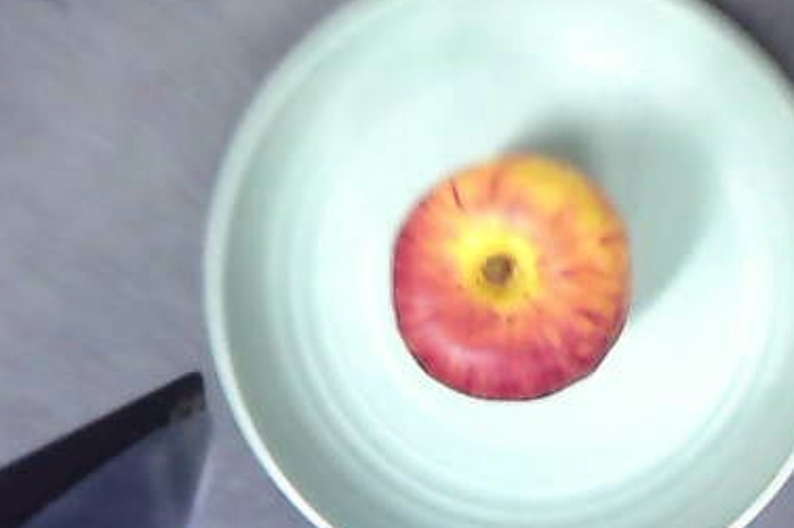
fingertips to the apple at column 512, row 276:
0.118 m
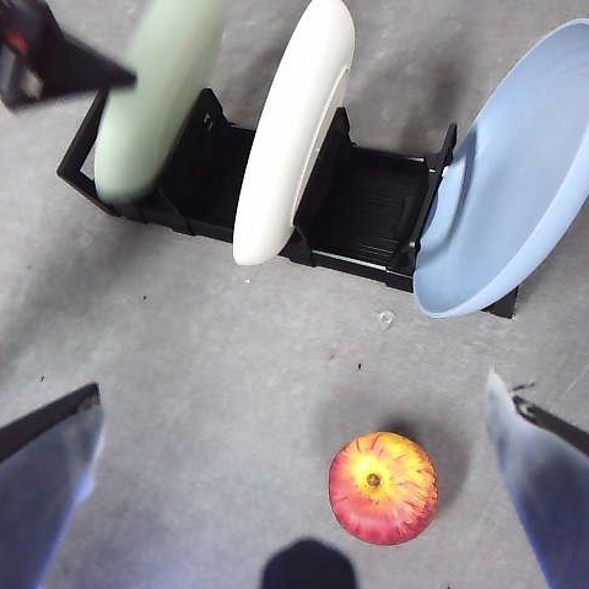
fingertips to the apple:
0.241 m
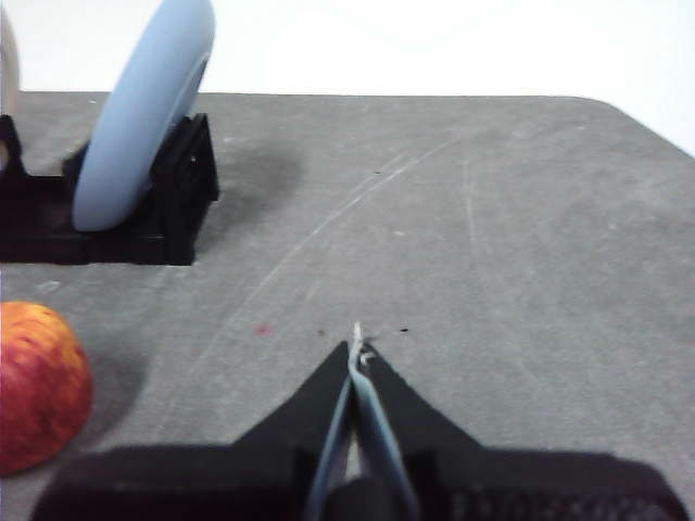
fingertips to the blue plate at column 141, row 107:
0.219 m
